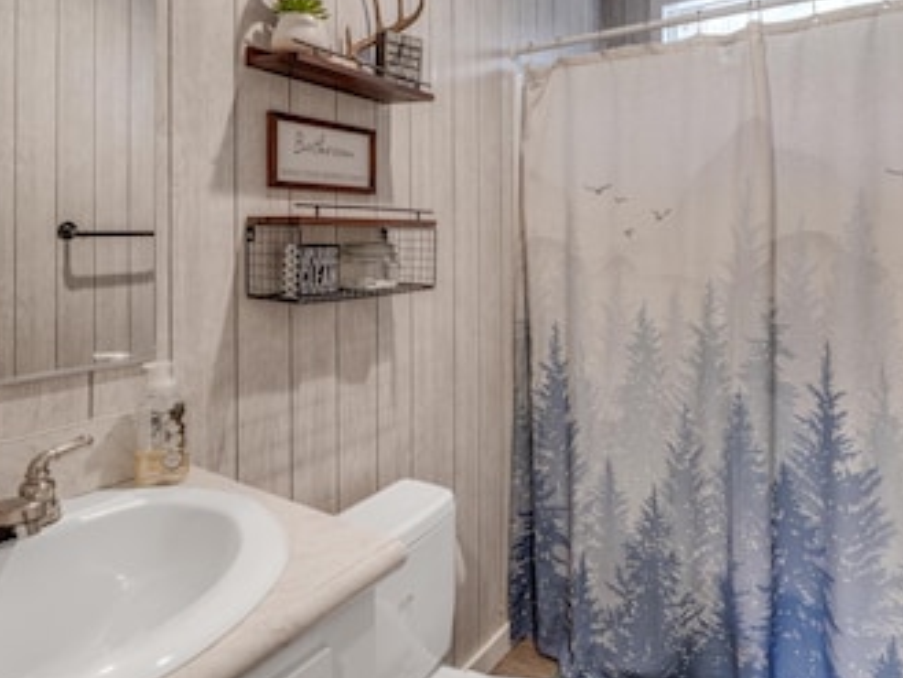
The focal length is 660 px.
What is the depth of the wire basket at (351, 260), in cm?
136.0
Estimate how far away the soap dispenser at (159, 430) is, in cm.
109.0
